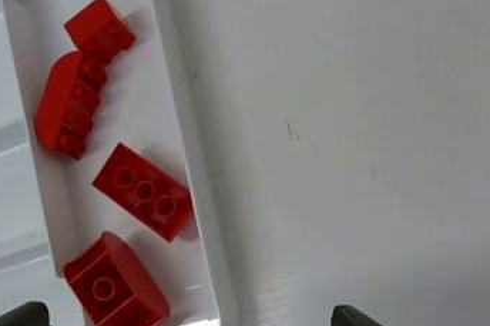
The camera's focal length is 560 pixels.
From the point of view of a person staring straight into this camera, is the red lego at (x=134, y=184) toward their left or right?
Right
To look directly at the red lego at (x=134, y=184), should a person facing the camera head-on turn right or left?
Right
